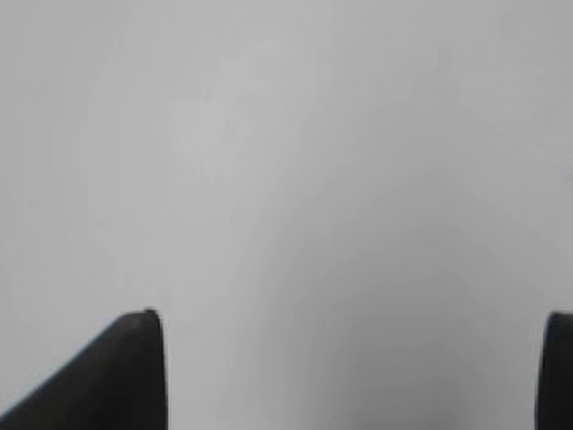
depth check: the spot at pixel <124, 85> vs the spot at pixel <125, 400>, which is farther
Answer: The spot at pixel <124, 85>.
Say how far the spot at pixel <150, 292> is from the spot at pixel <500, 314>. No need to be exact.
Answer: 16 centimeters.
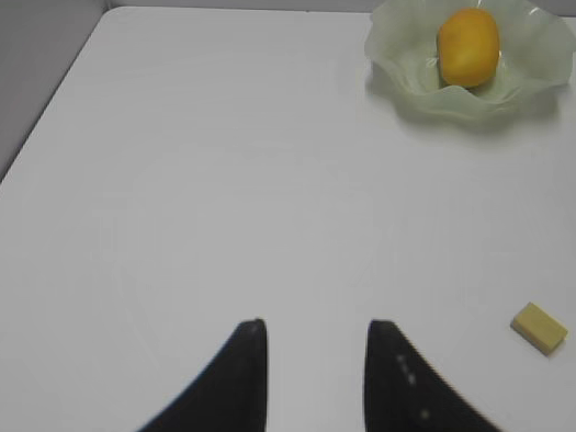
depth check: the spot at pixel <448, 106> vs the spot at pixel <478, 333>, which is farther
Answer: The spot at pixel <448, 106>.
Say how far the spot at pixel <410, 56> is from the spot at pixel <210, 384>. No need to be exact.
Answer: 58 centimeters.
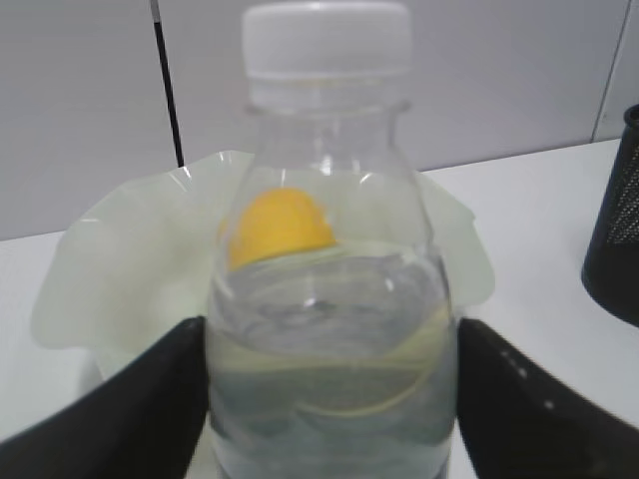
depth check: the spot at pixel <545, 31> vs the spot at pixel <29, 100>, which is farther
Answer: The spot at pixel <545, 31>.
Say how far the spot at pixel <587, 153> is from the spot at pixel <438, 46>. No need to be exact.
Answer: 18 centimeters.
